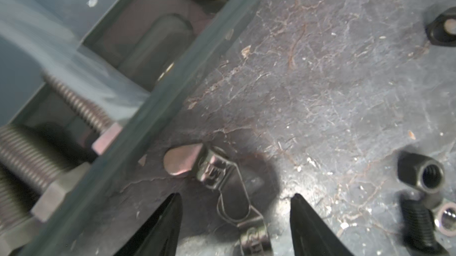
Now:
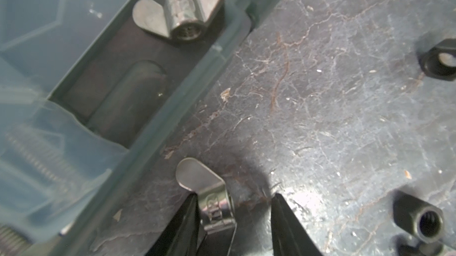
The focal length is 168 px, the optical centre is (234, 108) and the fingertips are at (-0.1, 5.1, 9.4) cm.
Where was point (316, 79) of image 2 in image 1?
[330, 42]
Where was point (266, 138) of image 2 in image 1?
[283, 94]
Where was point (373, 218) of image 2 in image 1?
[379, 174]
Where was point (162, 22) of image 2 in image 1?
out of view
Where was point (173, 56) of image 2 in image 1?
[198, 12]
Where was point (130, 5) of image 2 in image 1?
out of view
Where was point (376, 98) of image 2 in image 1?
[385, 63]
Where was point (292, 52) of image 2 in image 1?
[309, 15]
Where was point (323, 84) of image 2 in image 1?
[337, 47]
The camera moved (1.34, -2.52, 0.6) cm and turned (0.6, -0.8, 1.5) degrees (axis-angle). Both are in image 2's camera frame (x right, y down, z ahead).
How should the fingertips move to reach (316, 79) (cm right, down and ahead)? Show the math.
Match in image 1: (330, 42)
Lens distortion: small
Corrected for the turn = (330, 42) rotated by (-0.6, 0.8, -1.5) degrees = (331, 41)
Parallax in y = 41 - 79 = -38 px
Pixels from centre = 41 - 108 = -67 px
Depth = (focal length * move down - pixels from centre * move ahead) / parallax = (168 * (-2.52) - (-67) * 0.6) / (-38) = (-423.36 - (-40.2)) / (-38) = -383.16 / (-38) = 10.1 cm
Right of the camera = (x - centre x) * depth / focal length = (316 - 234) * 10.1 / 168 = 4.9 cm
Down from the camera = (y - centre y) * depth / focal length = (79 - 108) * 10.1 / 168 = -1.7 cm
From the fingertips = (right, down, depth) - fingertips = (4.9, -1.7, 10.1) - (-0.1, 5.1, 9.4) = (5.0, -6.8, 0.7) cm
Would the fingertips close on that exact spot? no
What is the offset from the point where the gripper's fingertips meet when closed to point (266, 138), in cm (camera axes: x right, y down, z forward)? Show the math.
Match in image 1: (283, 94)
Lens distortion: small
Corrected for the turn = (283, 94) rotated by (-0.6, 0.8, -1.5) degrees = (285, 94)
Parallax in y = 94 - 138 = -44 px
Pixels from centre = 94 - 108 = -14 px
Depth = (focal length * move down - pixels from centre * move ahead) / parallax = (168 * (-2.52) - (-14) * 0.6) / (-44) = (-423.36 - (-8.4)) / (-44) = -414.96 / (-44) = 9.4 cm
Right of the camera = (x - centre x) * depth / focal length = (266 - 234) * 9.4 / 168 = 1.8 cm
Down from the camera = (y - centre y) * depth / focal length = (138 - 108) * 9.4 / 168 = 1.7 cm
From the fingertips = (right, down, depth) - fingertips = (1.8, 1.7, 9.4) - (-0.1, 5.1, 9.4) = (1.9, -3.4, 0.0) cm
Would the fingertips close on that exact spot? no
